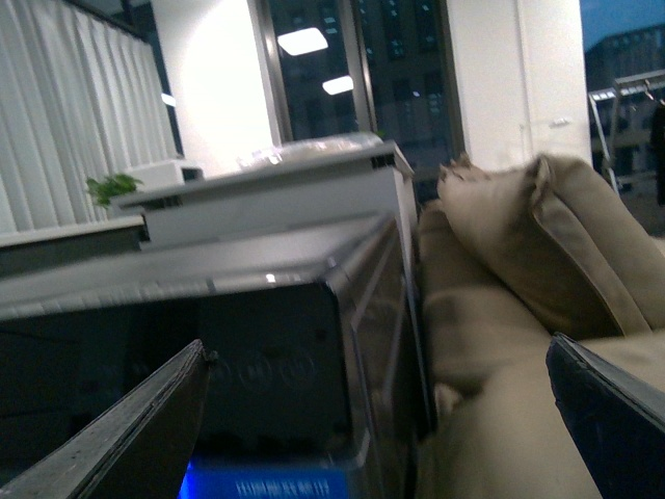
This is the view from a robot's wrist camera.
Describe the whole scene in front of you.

You are looking at an indoor space with a dark, glossy-fronted machine or cabinet on the left and a beige sofa-like seat on the right. Behind them are tall windows, a white curtain and a bit of green plant. The tips of two dark gripper fingers reach in from the lower corners.

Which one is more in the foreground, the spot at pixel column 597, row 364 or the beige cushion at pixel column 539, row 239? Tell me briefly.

The spot at pixel column 597, row 364 is in front.

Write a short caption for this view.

Beige sofa beside a dark-fronted unit

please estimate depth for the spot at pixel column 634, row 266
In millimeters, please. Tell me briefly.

The camera is 472 millimetres from the spot at pixel column 634, row 266.

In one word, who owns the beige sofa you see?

Unknown

